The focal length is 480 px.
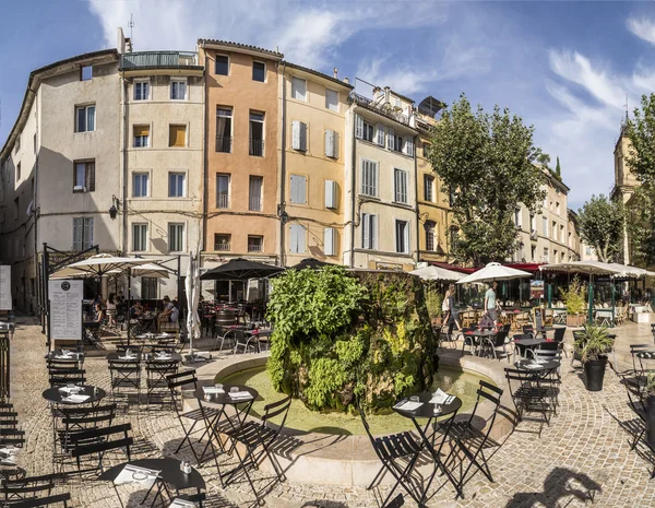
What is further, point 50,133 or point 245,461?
point 50,133

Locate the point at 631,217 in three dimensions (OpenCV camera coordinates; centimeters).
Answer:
(2300, -272, 3612)

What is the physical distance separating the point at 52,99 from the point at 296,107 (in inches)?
479

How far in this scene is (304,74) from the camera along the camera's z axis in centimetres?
2511

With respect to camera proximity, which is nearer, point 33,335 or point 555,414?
point 555,414

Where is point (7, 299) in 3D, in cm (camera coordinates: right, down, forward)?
(-466, 67, 695)

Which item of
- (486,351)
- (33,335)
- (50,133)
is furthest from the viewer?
(50,133)

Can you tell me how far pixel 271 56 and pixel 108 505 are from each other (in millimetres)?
23208

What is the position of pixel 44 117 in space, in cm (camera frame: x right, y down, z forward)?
(-1413, -681, 2383)

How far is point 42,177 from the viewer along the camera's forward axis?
76.6 ft

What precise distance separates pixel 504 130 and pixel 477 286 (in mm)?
10529

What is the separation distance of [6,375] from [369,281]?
5736 millimetres

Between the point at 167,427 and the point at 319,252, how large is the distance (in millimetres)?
18764

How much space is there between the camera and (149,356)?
8.62 metres

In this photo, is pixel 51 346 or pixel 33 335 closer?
pixel 51 346

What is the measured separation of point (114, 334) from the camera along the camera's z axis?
16.4 metres

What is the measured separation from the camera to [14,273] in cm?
3247

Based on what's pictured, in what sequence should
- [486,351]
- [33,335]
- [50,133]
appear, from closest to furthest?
[486,351]
[33,335]
[50,133]

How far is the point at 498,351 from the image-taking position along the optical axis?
12844 millimetres

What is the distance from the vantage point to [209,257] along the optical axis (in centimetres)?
2272

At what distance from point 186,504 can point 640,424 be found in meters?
5.77

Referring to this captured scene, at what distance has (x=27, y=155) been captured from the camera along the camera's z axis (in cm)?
2870

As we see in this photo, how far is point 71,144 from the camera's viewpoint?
23.5 meters
